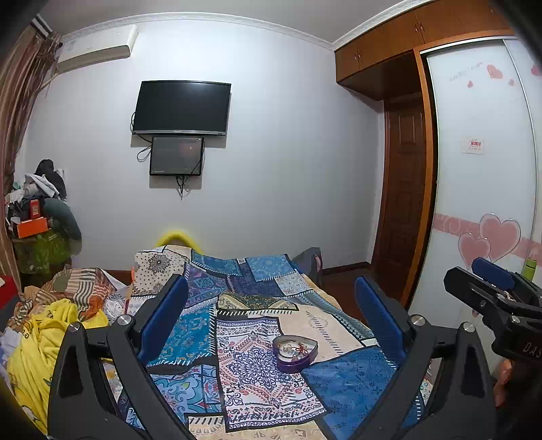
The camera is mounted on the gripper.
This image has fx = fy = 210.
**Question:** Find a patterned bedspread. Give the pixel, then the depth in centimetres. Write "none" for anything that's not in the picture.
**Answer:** (x=257, y=389), 27 centimeters

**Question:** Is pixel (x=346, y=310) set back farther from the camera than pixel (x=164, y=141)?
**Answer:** yes

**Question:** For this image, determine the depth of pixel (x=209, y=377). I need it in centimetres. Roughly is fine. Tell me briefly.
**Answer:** Somewhere near 28 centimeters.

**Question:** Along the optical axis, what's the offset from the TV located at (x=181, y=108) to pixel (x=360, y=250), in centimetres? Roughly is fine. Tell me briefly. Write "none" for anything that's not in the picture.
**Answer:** Roughly 99 centimeters farther from the camera.

